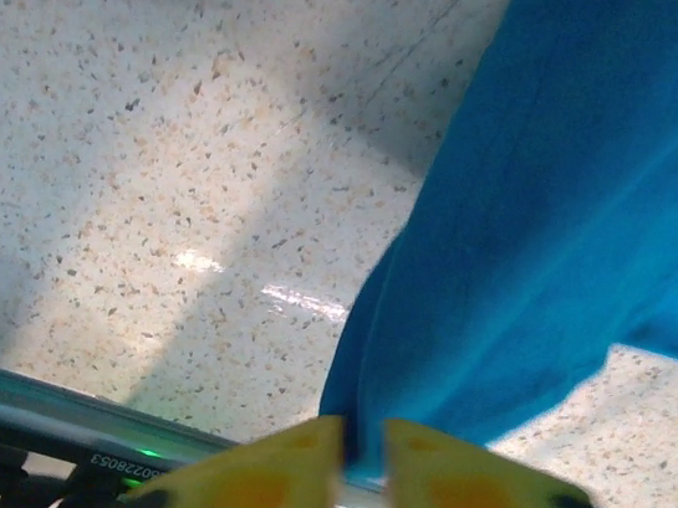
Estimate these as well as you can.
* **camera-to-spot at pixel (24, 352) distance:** 22.2 cm
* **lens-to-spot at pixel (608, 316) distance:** 19.4 cm
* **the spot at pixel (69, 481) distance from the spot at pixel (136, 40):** 20.6 cm
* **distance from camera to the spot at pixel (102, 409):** 23.2 cm
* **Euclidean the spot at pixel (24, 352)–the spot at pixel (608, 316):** 25.7 cm
